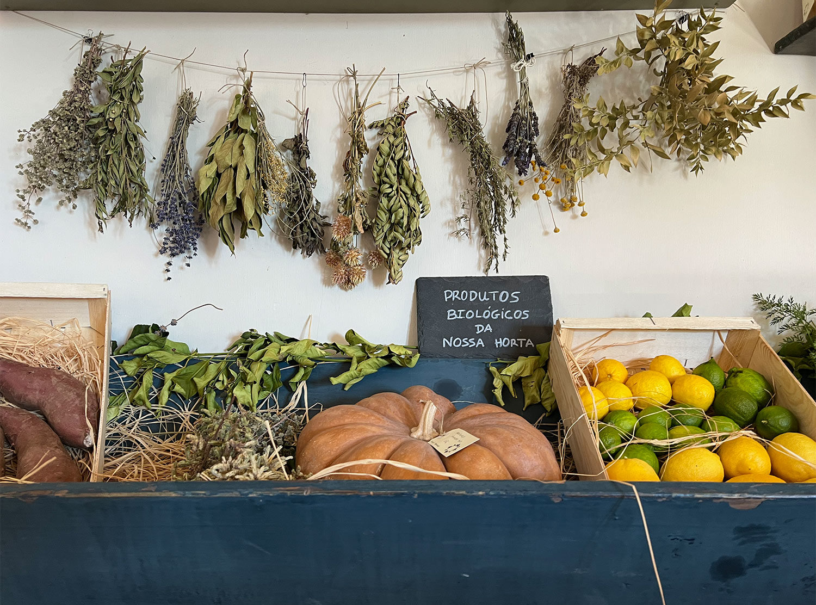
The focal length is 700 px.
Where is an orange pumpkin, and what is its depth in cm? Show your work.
Pixel: (413, 435)
Edge pixels: (300, 435), (550, 445)
Apparent size = √((550 - 300)² + (445 - 435)²) = 250 px
Real size ≈ 29.4 cm
Depth = focal length × real size / apparent size = 700 × 29.4 / 250 = 82.3 cm
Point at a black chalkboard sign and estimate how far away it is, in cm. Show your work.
Pixel: (483, 316)
Edge pixels: (418, 319), (551, 313)
Apparent size = √((551 - 418)² + (319 - 313)²) = 133 px
Real size ≈ 20.2 cm
Depth = focal length × real size / apparent size = 700 × 20.2 / 133 = 106.3 cm
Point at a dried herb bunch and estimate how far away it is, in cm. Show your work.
Pixel: (352, 197)
Edge pixels: (345, 289), (355, 68)
Apparent size = √((355 - 345)² + (289 - 68)²) = 221 px
Real size ≈ 31.7 cm
Depth = focal length × real size / apparent size = 700 × 31.7 / 221 = 100.4 cm
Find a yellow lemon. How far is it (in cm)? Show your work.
Pixel: (693, 466)
Edge pixels: (660, 469), (721, 464)
Apparent size = √((721 - 660)² + (469 - 464)²) = 61 px
Real size ≈ 7.1 cm
Depth = focal length × real size / apparent size = 700 × 7.1 / 61 = 81.5 cm
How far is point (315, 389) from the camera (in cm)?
100.1
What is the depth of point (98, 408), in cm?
93.1
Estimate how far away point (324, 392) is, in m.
1.000
